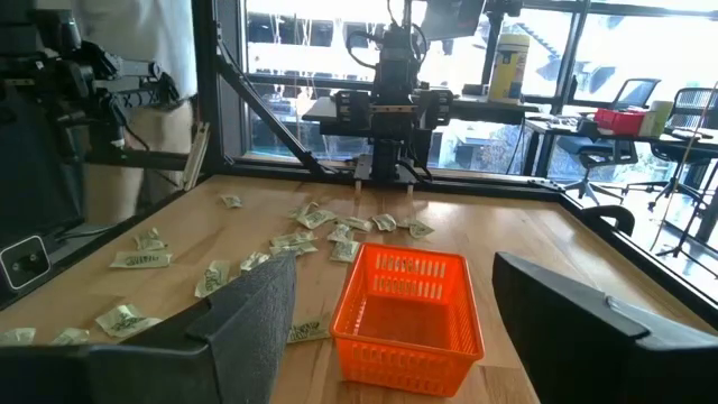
Prompt: depth of the spot at pixel (390,342)
Response: 264 mm

Prompt: Guess how far the spot at pixel (647,124) is from the lens.
Response: 1771 mm

Prompt: Pick the nearer of the spot at pixel (111,342) and the spot at pixel (571,77).
Response: The spot at pixel (111,342)

Prompt: Is the distance from the camera to the spot at pixel (180,232) greater than the distance to the spot at pixel (541,141)?
Response: No

